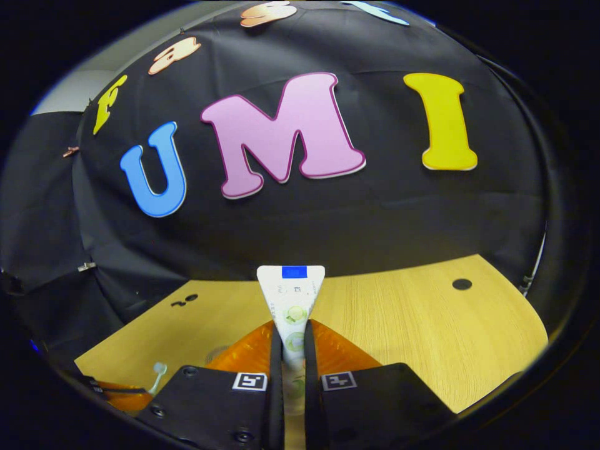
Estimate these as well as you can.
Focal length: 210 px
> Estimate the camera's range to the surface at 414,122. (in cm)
Around 34.8 centimetres
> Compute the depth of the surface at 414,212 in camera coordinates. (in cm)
Around 43.9 centimetres
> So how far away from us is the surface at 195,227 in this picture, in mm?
Around 571 millimetres
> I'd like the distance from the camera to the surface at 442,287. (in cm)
Around 37.1 centimetres
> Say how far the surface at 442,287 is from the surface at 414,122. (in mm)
Around 444 millimetres
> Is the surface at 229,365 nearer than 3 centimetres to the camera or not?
No
